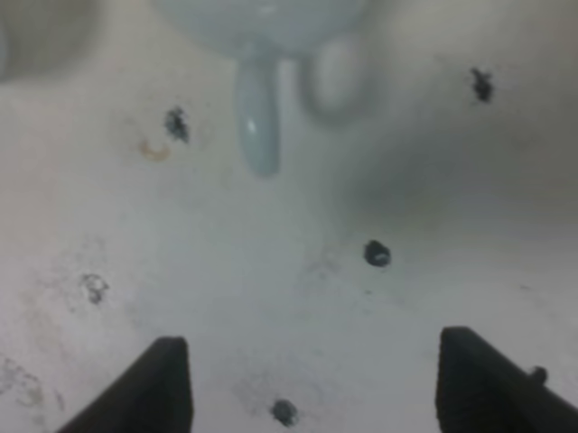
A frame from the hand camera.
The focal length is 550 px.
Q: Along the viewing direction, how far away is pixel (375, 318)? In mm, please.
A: About 210 mm.
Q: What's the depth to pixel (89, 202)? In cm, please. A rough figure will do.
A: The camera is 21 cm from pixel (89, 202).
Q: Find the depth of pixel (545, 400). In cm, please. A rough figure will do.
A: Estimated at 10 cm.
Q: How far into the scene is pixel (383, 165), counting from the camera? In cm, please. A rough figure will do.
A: Around 20 cm.
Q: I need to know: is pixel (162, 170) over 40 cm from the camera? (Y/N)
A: N
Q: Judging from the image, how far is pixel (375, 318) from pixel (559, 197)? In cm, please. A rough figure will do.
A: 8 cm
